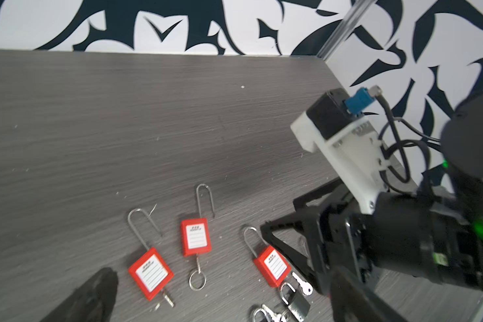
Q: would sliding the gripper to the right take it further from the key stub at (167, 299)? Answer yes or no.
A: Yes.
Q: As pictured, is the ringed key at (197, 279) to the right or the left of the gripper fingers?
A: Left.
